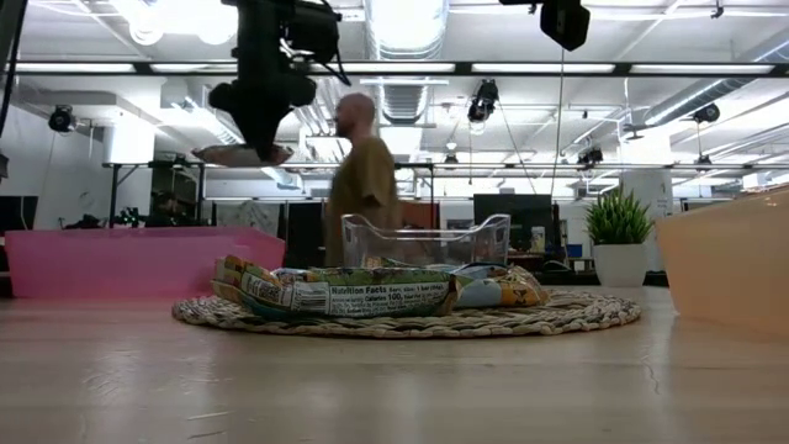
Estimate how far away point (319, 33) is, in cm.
55.5
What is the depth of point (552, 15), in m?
0.486
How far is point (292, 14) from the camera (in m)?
0.549
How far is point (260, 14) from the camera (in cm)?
51.6
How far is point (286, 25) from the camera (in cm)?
55.6
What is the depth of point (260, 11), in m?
0.515
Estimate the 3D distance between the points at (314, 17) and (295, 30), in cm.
3.4
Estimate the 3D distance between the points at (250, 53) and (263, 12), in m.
0.054
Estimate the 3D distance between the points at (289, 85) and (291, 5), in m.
0.155
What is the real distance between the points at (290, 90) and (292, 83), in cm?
1.0
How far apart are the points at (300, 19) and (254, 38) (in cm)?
6.8
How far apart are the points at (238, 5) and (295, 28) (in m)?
0.075
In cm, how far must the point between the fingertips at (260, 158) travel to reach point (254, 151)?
1.3
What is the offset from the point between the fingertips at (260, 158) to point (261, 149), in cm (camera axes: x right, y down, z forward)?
0.6, -1.0, -1.3
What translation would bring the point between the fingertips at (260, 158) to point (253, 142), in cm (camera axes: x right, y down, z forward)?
-0.9, -2.2, -0.3
